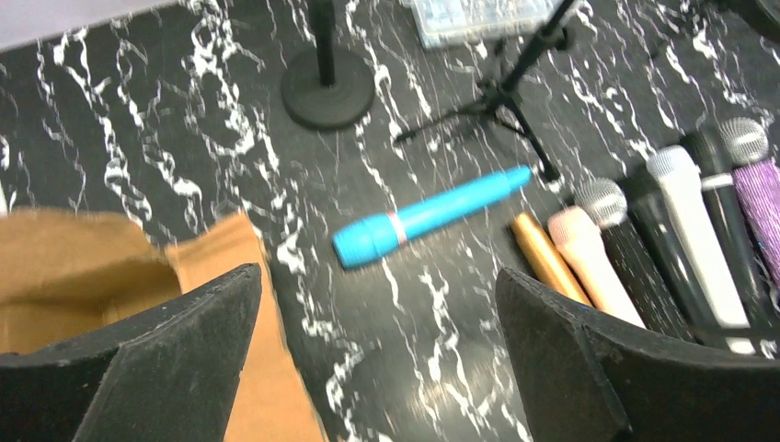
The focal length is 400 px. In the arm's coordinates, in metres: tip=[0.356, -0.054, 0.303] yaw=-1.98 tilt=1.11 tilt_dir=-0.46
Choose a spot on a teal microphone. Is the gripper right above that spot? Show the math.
Teal microphone: pixel (428, 216)
Where the gripper would land: (355, 302)
Gap right in the image ≈ 0.074 m
Gap up in the image ≈ 0.086 m
Image right, in the arm's axes = (cos(yaw), sin(yaw)) = (cos(-1.98), sin(-1.98)) = (-0.398, -0.917)
Image up, in the arm's axes = (-sin(yaw), cos(yaw)) = (0.917, -0.398)
Move = gap right * image right + gap up * image up = 0.074 * (-0.398, -0.917) + 0.086 * (0.917, -0.398) = (0.049, -0.102) m
New position = tip + move = (0.356, -0.054) + (0.049, -0.102) = (0.405, -0.156) m
Length of the move = sqrt(0.049^2 + (-0.102)^2) = 0.113 m
Lined up (within 0.02 m)? 0.113 >= 0.02, so no
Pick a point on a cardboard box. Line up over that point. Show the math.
Cardboard box: pixel (83, 267)
Where the gripper would land: (355, 302)
Gap right in the image ≈ -0.196 m
Gap up in the image ≈ 0.017 m
Image right, in the arm's axes = (cos(yaw), sin(yaw)) = (cos(-1.98), sin(-1.98)) = (-0.398, -0.917)
Image up, in the arm's axes = (-sin(yaw), cos(yaw)) = (0.917, -0.398)
Move = gap right * image right + gap up * image up = -0.196 * (-0.398, -0.917) + 0.017 * (0.917, -0.398) = (0.094, 0.173) m
New position = tip + move = (0.356, -0.054) + (0.094, 0.173) = (0.450, 0.119) m
Length of the move = sqrt(0.094^2 + 0.173^2) = 0.197 m
Already lined up (within 0.02 m)? 0.197 >= 0.02, so no
